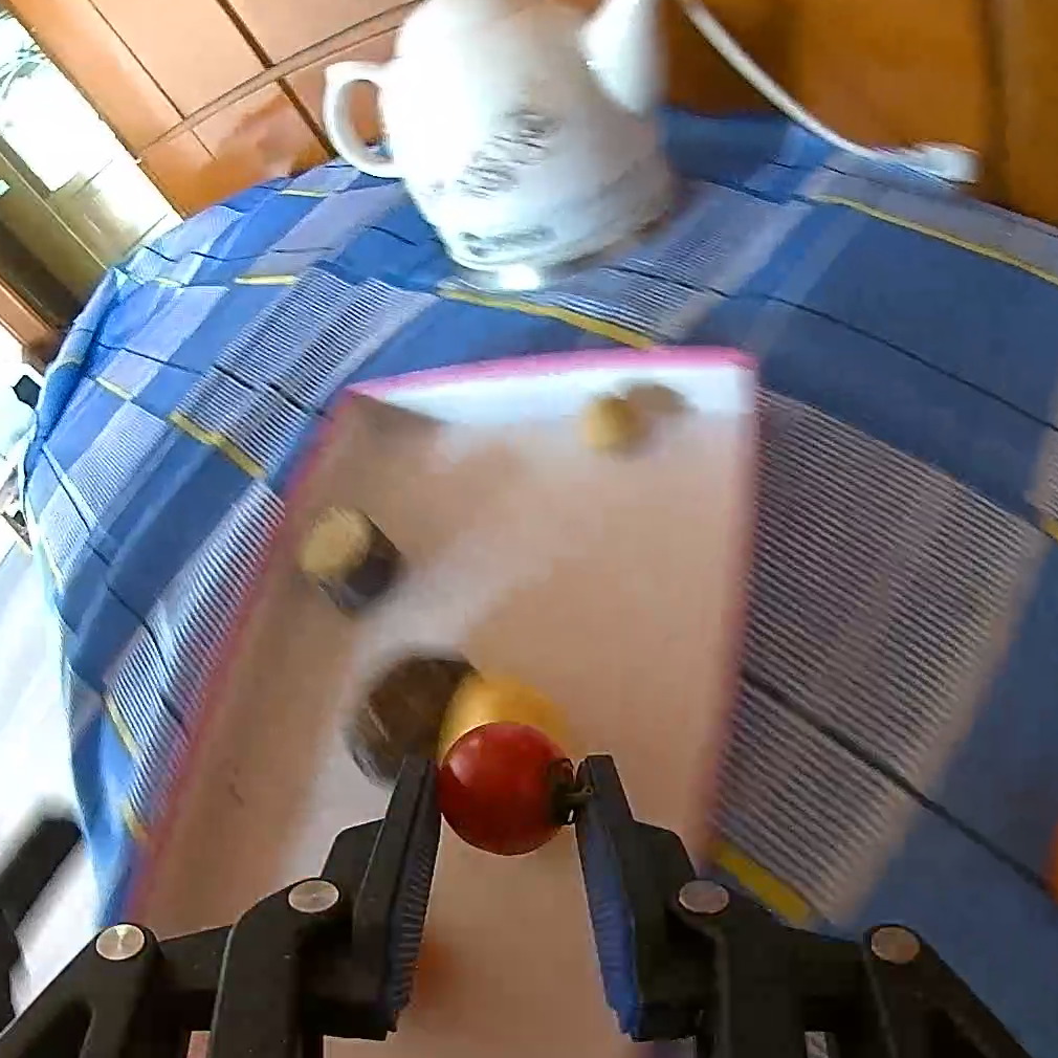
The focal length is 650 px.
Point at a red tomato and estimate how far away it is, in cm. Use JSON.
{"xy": [505, 775], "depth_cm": 10.3}
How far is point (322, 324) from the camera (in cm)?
38.9
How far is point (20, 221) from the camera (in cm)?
251.5
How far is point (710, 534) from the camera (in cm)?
20.9
